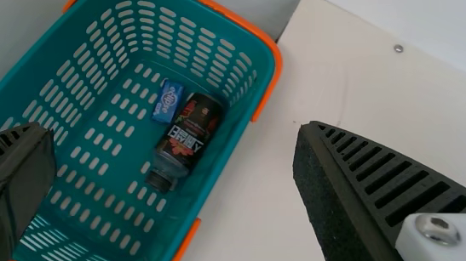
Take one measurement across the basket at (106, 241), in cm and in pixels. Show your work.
Actual size ~ 25.4 cm
Edge pixels: (3, 79), (207, 195)
Apparent size = sqrt((207 - 3)**2 + (195 - 79)**2) = 235 px
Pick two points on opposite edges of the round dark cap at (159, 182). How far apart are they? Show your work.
Actual size ~ 3.7 cm
Edge pixels: (148, 175), (169, 188)
Apparent size = sqrt((169 - 148)**2 + (188 - 175)**2) = 25 px
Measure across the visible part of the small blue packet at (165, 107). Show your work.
Actual size ~ 7.5 cm
Edge pixels: (161, 122), (174, 81)
Apparent size = sqrt((174 - 161)**2 + (122 - 81)**2) = 43 px
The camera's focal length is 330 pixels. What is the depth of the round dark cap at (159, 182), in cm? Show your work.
Depth = focal length * actual size / apparent size = 330 * 3.7 / 25 = 48.8 cm
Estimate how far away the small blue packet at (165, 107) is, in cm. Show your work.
Depth = focal length * actual size / apparent size = 330 * 7.5 / 43 = 57.6 cm
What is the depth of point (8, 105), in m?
0.38
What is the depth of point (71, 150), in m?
0.54
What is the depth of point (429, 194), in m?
0.08
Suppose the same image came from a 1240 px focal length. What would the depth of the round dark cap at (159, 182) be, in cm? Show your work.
Depth = focal length * actual size / apparent size = 1240 * 3.7 / 25 = 183.5 cm
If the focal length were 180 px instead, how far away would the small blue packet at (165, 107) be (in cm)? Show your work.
Depth = focal length * actual size / apparent size = 180 * 7.5 / 43 = 31.4 cm
